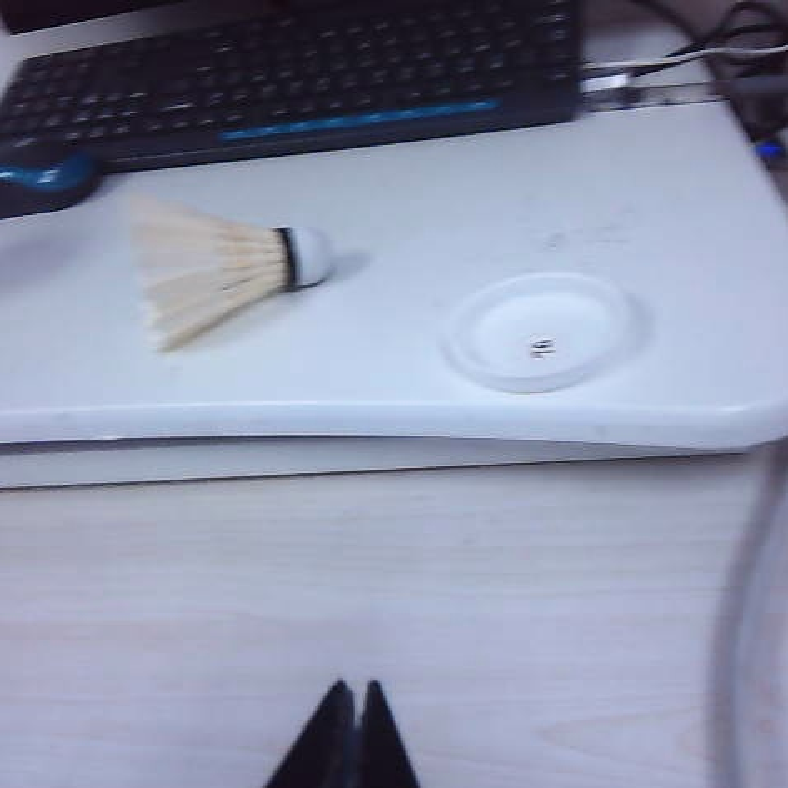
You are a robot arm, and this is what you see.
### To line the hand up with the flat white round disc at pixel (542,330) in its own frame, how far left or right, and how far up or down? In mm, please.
47 mm right / 48 mm down

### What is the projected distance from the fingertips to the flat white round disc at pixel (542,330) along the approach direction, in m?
0.199 m

